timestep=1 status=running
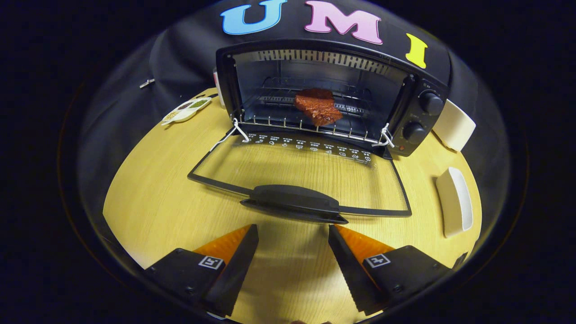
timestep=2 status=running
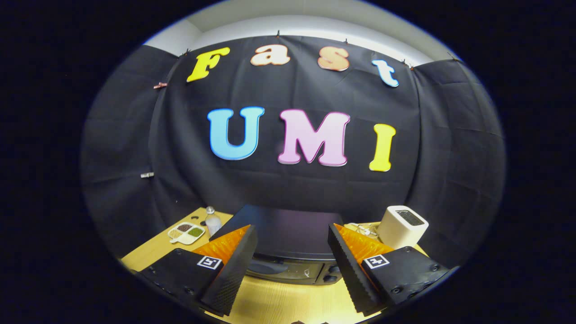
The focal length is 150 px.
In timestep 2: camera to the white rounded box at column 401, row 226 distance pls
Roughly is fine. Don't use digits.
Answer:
three hundred seventy-five millimetres
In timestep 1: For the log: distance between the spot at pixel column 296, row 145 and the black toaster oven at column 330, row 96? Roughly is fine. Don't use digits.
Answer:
one hundred nine millimetres
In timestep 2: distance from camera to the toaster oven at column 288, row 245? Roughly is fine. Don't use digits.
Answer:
two hundred eighty-three millimetres
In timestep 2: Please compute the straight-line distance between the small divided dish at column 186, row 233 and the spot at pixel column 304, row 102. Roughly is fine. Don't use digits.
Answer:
nine hundred twenty-three millimetres
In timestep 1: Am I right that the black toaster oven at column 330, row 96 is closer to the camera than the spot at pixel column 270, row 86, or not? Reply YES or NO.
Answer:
YES
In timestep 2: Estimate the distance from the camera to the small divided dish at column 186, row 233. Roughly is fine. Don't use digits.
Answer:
four hundred forty-seven millimetres
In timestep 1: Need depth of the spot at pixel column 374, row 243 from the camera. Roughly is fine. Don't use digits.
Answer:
ninety-one millimetres
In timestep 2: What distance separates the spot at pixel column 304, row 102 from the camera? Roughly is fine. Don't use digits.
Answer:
seven hundred two millimetres
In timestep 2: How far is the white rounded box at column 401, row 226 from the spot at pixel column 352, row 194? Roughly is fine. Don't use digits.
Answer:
four hundred twenty millimetres
